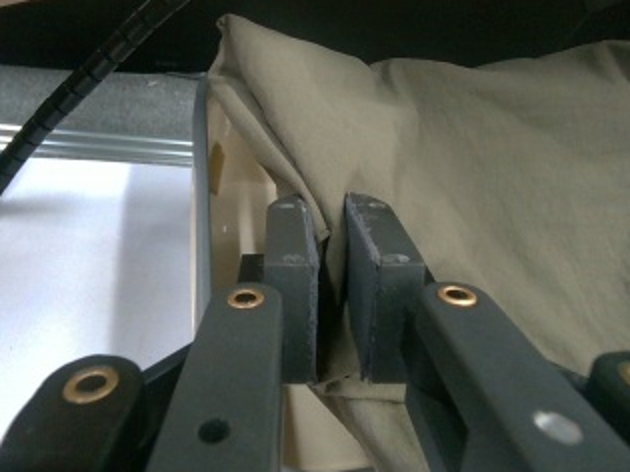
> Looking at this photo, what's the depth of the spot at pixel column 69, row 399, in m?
0.053 metres
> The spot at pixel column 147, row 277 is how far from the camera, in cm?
23.4 centimetres
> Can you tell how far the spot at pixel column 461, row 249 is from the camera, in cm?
16.5 centimetres
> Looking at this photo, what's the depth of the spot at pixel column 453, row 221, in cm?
16.8 centimetres
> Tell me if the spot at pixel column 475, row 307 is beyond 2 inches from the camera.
yes
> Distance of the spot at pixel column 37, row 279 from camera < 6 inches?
no
